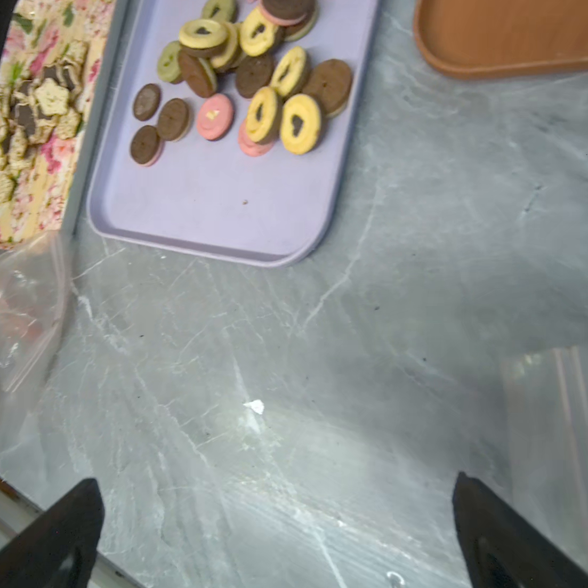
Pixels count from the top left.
Sweeping your eyes across from the right edge, would the floral tray seen at 29,147 be seen after or before the midpoint?
[a] after
[b] before
[a] after
Someone directly in front of the camera, looking back at it, wants to face the floral tray seen at 29,147. Should they turn left or right?
[a] right
[b] left
[a] right
Suppose two grippers wait at opposite side edges of the image. Which one, right or left, has the shorter reach to the brown tray seen at 490,29?
[a] left
[b] right
[b] right
